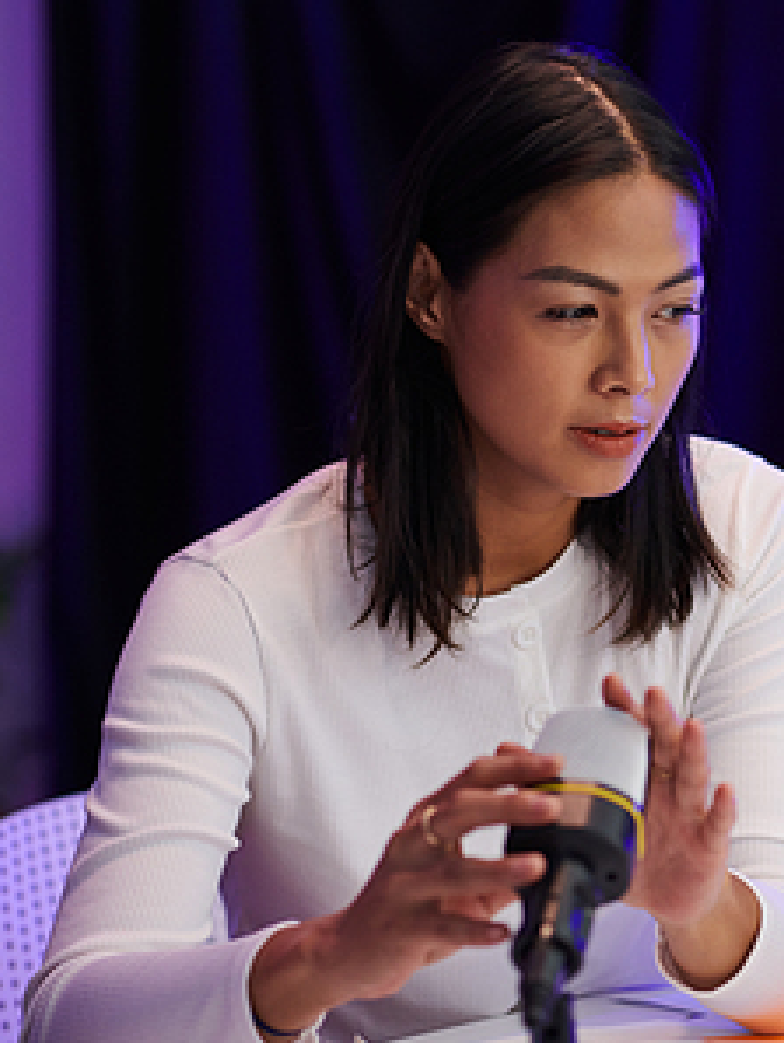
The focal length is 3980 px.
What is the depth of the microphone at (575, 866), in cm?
185.2
